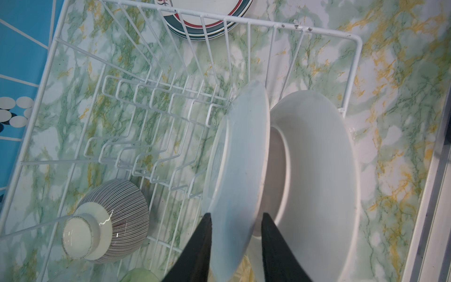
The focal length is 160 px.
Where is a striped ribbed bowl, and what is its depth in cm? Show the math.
Position in the image: (105, 230)
Edges: (86, 194), (124, 256)
Apparent size = sqrt((124 - 86)^2 + (256 - 194)^2) = 73 px
True size ≈ 9.7 cm
Depth = focal length * true size / apparent size = 160 * 9.7 / 73 = 21.3 cm
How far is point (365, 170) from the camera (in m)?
0.229
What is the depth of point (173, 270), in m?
0.057
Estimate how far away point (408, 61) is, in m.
0.231
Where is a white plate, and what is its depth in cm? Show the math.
Position in the image: (315, 213)
Edges: (272, 181), (359, 191)
Apparent size = sqrt((359 - 272)^2 + (191 - 181)^2) = 88 px
True size ≈ 5.5 cm
Depth = focal length * true size / apparent size = 160 * 5.5 / 88 = 10.0 cm
